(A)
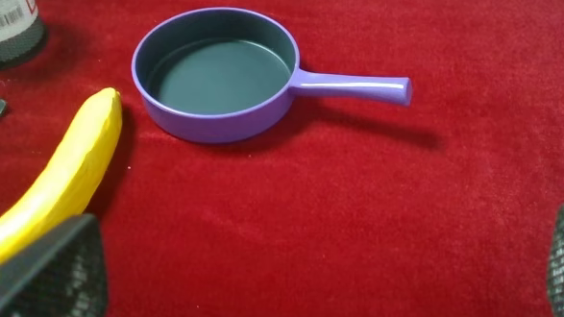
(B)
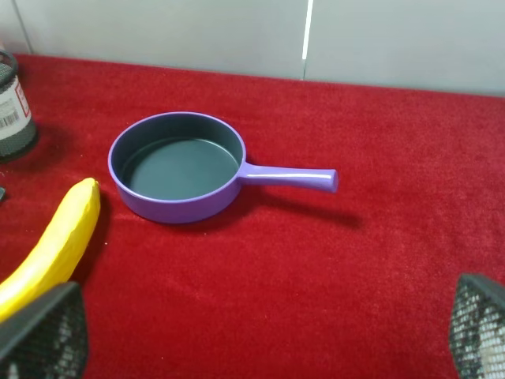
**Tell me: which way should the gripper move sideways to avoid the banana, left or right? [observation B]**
Right

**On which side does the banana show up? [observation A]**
Left

